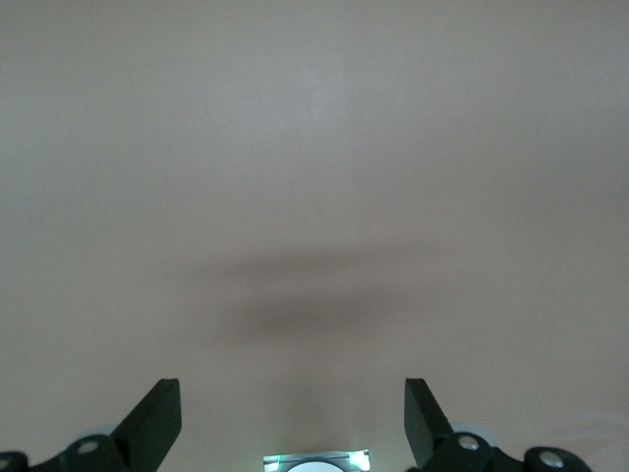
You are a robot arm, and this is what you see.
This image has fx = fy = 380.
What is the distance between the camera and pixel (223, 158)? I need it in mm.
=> ~586 mm.
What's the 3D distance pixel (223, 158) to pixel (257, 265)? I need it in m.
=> ~0.177 m.
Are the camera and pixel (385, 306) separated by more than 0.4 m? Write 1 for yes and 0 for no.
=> 1
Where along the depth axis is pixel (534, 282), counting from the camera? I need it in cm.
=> ~63.1 cm.
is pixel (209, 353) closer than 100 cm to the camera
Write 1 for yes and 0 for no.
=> 1
